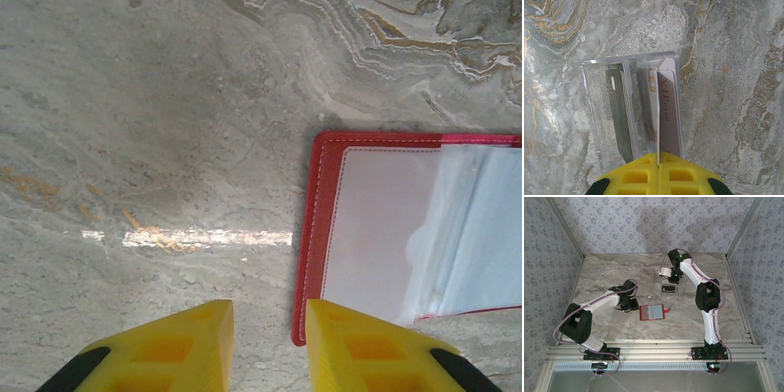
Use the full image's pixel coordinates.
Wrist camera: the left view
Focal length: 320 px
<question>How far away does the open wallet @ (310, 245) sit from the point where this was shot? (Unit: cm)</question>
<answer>The depth is 14.5 cm.</answer>
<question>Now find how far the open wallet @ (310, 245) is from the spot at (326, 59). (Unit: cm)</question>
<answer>roughly 7.7 cm</answer>
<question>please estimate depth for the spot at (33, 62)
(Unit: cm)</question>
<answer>It's roughly 9.6 cm from the lens.</answer>
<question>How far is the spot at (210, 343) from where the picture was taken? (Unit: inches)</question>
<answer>The camera is 2.6 in from the spot at (210, 343).</answer>
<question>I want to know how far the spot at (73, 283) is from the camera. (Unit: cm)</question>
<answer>About 12.5 cm.</answer>
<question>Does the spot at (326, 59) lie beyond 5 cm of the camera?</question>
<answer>yes</answer>
